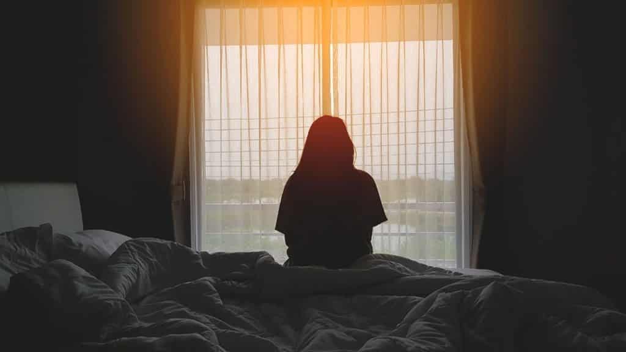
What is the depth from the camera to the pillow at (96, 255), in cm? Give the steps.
Edge pixels: (51, 256), (130, 238)
True size across the view ≈ 28.9 cm
Size in the image = sqrt((130 - 51)^2 + (256 - 238)^2) = 81 px
Focal length ≈ 490 px
Distance = focal length * true size / size in the image = 490 * 28.9 / 81 = 174.8 cm
